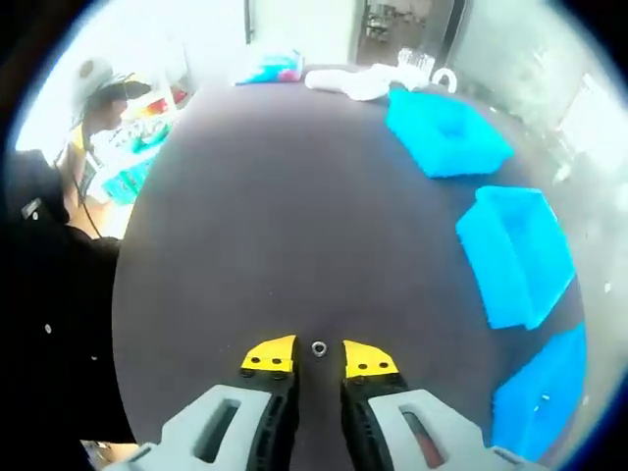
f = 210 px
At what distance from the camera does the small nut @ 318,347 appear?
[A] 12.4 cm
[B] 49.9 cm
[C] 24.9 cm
A
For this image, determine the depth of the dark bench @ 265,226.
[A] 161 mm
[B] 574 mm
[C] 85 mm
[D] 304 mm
A
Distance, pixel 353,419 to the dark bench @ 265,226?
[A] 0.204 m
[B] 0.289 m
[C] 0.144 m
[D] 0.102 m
C
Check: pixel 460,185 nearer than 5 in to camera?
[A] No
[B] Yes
A
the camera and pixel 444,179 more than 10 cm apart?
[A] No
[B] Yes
B
